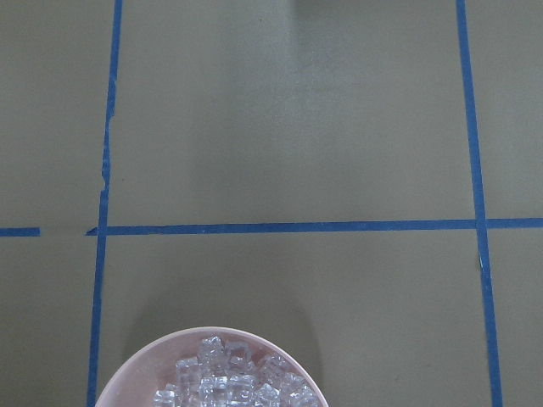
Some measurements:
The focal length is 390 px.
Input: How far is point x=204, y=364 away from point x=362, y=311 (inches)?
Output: About 6 inches.
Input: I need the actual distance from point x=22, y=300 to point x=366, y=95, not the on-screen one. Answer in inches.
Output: They're about 17 inches apart.
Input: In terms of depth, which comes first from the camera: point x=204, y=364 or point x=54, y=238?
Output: The closer one is point x=204, y=364.
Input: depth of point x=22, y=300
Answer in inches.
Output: Roughly 17 inches.
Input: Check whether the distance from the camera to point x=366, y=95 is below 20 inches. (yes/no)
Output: yes
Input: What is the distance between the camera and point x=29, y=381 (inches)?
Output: Roughly 16 inches.
